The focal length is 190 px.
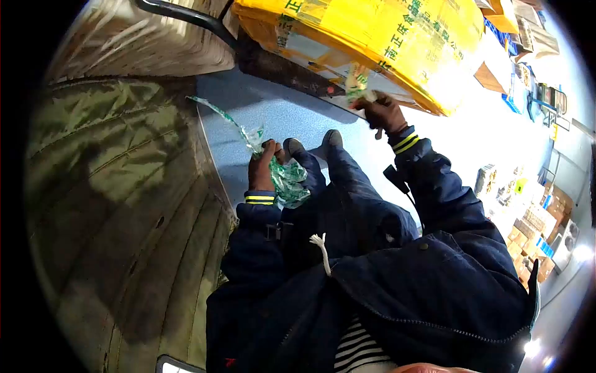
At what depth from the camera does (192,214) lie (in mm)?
797

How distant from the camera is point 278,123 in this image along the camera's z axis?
109.1 cm

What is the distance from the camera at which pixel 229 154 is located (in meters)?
1.126

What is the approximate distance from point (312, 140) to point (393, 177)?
0.861 metres

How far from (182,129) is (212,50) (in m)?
0.541

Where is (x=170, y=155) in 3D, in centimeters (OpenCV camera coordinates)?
(-67.7, -14.8, 71.9)

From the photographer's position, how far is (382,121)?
1.097 ft

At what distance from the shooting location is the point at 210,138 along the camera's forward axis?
104.8 cm

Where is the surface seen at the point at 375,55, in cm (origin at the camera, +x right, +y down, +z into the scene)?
(11.7, -24.1, 27.7)

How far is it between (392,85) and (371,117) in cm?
12.3

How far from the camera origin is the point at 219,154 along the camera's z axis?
111.0cm

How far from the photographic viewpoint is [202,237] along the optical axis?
0.804m

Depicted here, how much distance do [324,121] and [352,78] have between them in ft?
2.686

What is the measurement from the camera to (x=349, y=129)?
1.185m

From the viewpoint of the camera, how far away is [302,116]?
3.610ft

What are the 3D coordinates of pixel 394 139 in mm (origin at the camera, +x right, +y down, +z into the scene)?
(165, -94, 351)

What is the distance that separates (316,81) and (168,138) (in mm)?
768
